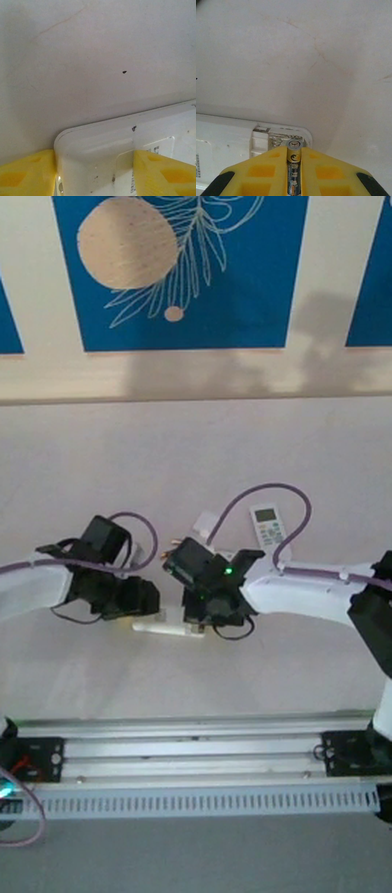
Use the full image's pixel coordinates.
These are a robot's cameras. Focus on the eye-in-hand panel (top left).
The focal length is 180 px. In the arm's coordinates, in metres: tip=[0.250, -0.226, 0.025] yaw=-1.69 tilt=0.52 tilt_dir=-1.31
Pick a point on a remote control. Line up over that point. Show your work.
Remote control: pixel (100, 147)
Where the gripper would land: (94, 159)
Offset right in the picture ≈ 0.000 m
Offset up in the picture ≈ 0.011 m
Picture right, in the arm's axes = (cos(yaw), sin(yaw)) = (cos(-1.69), sin(-1.69)) = (-0.119, -0.993)
Picture up, in the arm's axes = (-sin(yaw), cos(yaw)) = (0.993, -0.119)
Move = offset right * picture right + offset up * picture up = 0.000 * (-0.119, -0.993) + 0.011 * (0.993, -0.119) = (0.011, -0.001) m
New position = tip + move = (0.250, -0.226) + (0.011, -0.001) = (0.261, -0.227) m
Distance to move = sqrt(0.011^2 + (-0.001)^2) = 0.011 m
Lined up already (within 0.02 m)? 0.011 < 0.02, so yes
